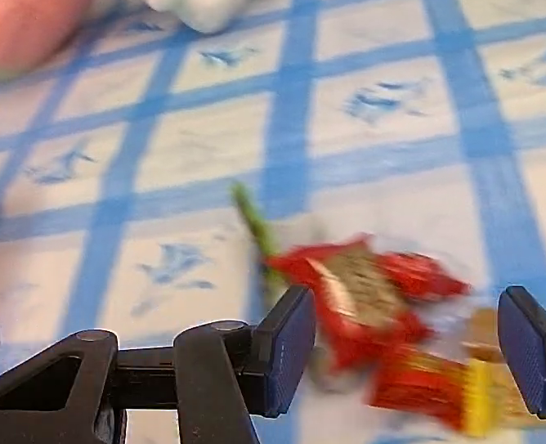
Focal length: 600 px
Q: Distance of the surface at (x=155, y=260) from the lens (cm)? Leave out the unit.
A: 34.6
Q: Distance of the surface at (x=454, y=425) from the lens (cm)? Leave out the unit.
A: 22.1
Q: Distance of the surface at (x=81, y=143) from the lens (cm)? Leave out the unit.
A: 46.4
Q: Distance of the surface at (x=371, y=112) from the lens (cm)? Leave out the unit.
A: 37.7
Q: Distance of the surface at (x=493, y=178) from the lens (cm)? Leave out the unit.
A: 30.8
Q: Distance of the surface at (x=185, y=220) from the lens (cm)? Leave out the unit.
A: 36.1
